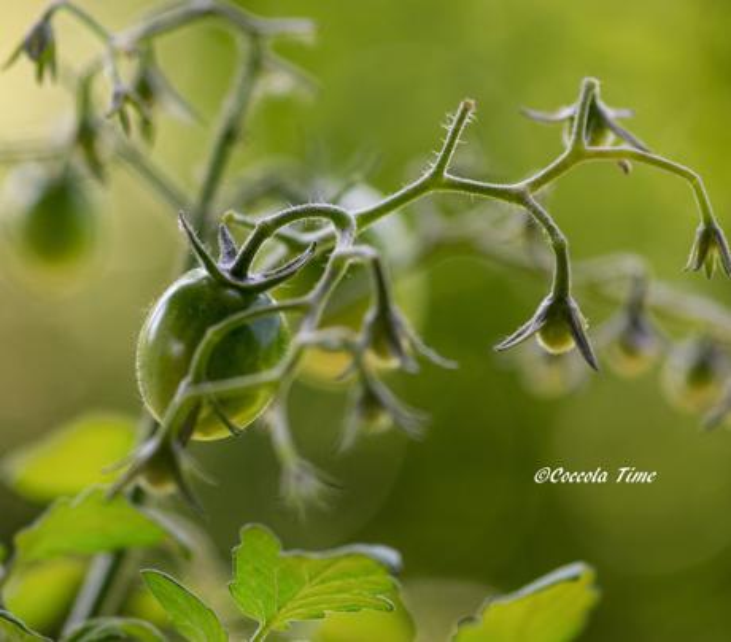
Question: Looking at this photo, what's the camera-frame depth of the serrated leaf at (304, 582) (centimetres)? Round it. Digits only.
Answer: 30

